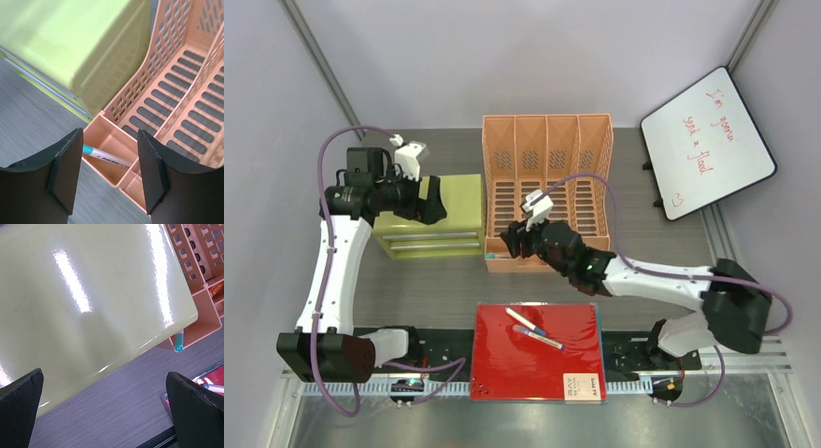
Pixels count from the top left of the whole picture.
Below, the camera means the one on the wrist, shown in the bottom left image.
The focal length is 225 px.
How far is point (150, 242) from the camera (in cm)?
19.1
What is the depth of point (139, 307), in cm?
19.9
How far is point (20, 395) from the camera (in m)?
0.11
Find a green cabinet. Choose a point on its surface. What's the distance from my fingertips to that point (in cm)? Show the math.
Where the fingertips would meet: at (106, 373), depth: about 14.9 cm
Green cabinet: at (54, 293), depth: about 17.8 cm
Forward = object depth - fingertip depth = 17.8 - 14.9 = 2.9 cm
Right of the fingertips: about -4.3 cm
Down from the fingertips: about -6.0 cm
Distance = sqrt(forward^2 + right^2 + down^2) = sqrt(2.9^2 + (-4.3)^2 + (-6.0)^2) = 7.9 cm
